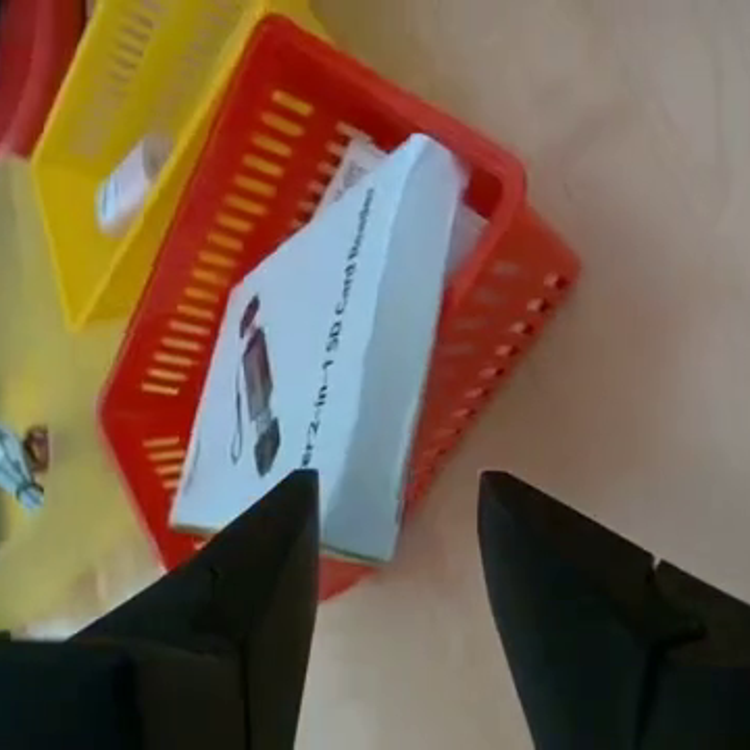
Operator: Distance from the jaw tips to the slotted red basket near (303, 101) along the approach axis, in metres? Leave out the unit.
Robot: 0.12
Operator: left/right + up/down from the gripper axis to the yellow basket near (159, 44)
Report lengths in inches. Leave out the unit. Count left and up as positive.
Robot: +3, +4
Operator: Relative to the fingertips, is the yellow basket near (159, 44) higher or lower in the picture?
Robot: higher
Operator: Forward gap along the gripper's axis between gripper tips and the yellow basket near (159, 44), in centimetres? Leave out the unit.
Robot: 23
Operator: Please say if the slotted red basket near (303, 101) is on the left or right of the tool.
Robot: left
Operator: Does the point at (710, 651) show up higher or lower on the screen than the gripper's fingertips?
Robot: lower
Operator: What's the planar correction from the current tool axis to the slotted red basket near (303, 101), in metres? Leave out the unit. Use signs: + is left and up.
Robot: +0.01, +0.07
